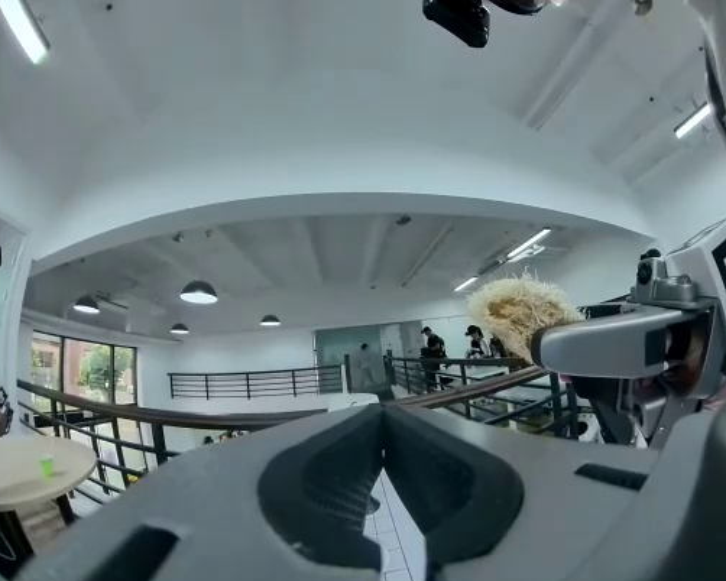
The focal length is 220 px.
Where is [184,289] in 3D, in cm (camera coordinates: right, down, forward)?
(-235.5, -2.6, 248.0)

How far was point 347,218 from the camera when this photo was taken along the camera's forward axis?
3850 mm

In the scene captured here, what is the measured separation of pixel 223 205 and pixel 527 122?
10.244 feet

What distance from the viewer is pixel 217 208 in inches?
46.72

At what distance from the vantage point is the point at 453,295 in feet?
20.568

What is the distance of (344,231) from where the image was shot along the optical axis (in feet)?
13.711

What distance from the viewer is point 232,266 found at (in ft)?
14.976

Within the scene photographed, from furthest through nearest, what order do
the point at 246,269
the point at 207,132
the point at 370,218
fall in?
the point at 246,269 > the point at 370,218 > the point at 207,132

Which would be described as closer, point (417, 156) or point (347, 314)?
point (417, 156)

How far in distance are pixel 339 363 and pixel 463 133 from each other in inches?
229.88

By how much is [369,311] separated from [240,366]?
4008 mm

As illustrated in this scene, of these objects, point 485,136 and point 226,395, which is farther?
point 226,395

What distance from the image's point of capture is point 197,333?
550.2cm

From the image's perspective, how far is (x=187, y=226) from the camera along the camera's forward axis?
1.260m

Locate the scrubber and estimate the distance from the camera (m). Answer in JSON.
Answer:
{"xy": [521, 314], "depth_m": 0.110}

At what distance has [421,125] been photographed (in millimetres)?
1503

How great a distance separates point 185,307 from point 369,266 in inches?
211.79

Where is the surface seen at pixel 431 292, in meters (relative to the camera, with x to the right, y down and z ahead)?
(2.051, 0.058, 6.329)
